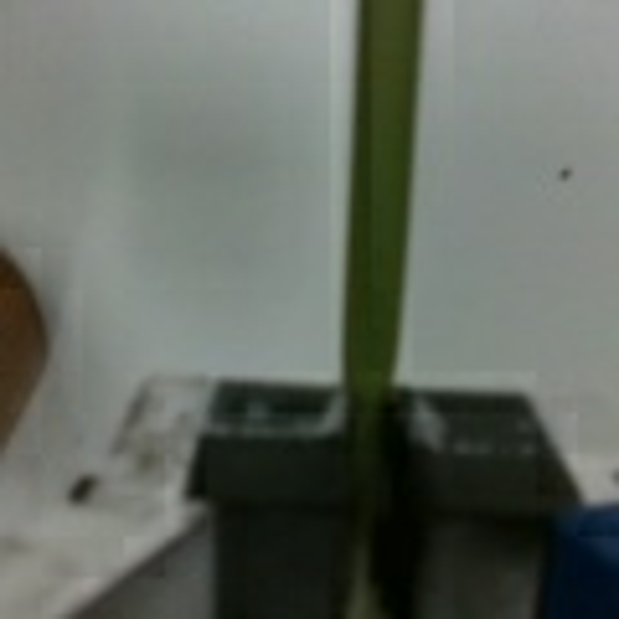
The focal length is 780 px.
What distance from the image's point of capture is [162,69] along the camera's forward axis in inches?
9.28

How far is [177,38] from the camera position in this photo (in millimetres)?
232

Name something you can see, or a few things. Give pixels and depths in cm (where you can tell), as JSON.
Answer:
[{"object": "stem", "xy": [379, 234]}, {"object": "vase", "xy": [18, 348], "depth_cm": 23.8}]

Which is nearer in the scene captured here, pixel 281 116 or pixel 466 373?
pixel 281 116

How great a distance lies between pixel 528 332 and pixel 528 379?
1.9 cm

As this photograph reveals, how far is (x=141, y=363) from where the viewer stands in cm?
27.5

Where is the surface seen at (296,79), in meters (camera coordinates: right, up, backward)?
(-0.012, 0.077, -0.239)

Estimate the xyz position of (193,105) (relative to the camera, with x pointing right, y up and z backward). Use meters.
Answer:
(-0.043, 0.070, -0.240)

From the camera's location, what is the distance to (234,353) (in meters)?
0.275

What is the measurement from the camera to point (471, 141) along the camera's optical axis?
0.250m

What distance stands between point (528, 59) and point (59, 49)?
140 millimetres

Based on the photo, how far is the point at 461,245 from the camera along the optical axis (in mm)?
264

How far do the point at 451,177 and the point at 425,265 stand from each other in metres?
0.031

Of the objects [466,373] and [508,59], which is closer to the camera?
[508,59]

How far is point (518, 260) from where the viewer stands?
268 mm

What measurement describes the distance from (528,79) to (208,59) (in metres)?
0.098

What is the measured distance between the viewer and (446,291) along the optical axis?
271 millimetres
